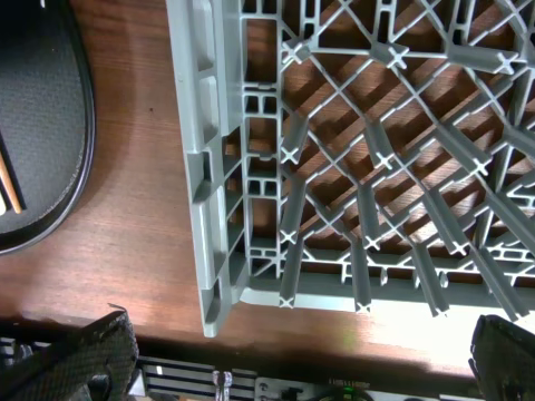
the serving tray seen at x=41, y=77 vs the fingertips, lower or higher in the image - higher
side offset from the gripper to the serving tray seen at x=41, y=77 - 213 millimetres left
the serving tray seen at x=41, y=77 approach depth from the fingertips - 230 millimetres
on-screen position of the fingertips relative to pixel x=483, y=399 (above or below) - above
